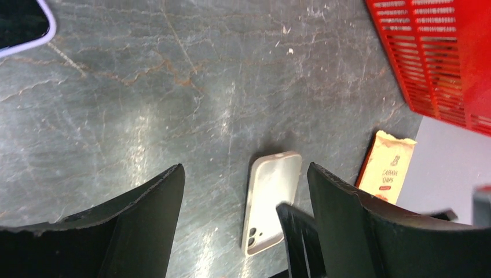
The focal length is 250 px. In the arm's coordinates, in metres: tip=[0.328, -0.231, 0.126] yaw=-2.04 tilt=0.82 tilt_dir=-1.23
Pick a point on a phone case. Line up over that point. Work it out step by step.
Phone case: pixel (41, 40)
Where the gripper would land: (174, 128)
Gap right in the image ≈ -0.084 m
Gap up in the image ≈ 0.074 m
Image right, in the arm's axes = (cos(yaw), sin(yaw)) = (cos(-2.04), sin(-2.04)) = (-0.452, -0.892)
Image up, in the arm's axes = (-sin(yaw), cos(yaw)) = (0.892, -0.452)
Move = gap right · image right + gap up · image up = -0.084 · (-0.452, -0.892) + 0.074 · (0.892, -0.452) = (0.104, 0.041) m
New position = tip + move = (0.328, -0.231) + (0.104, 0.041) = (0.432, -0.190) m
Distance to move = √(0.104² + 0.041²) = 0.112 m
Lined up before moving (within 0.02 m)? 0.112 ≥ 0.02, so no
